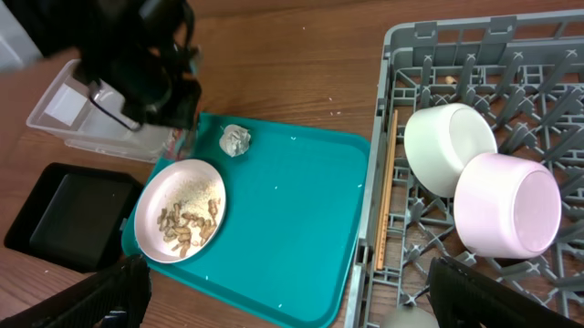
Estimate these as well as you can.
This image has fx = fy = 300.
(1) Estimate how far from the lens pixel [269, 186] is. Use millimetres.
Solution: The depth is 503 mm.
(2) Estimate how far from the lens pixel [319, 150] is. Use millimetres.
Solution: The depth is 503 mm.
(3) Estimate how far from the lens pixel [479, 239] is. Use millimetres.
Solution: The depth is 296 mm.
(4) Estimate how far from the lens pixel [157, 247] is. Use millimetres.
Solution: The depth is 512 mm.
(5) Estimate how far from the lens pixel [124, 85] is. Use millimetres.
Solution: The depth is 325 mm.
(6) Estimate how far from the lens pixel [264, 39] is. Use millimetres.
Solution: The depth is 672 mm.
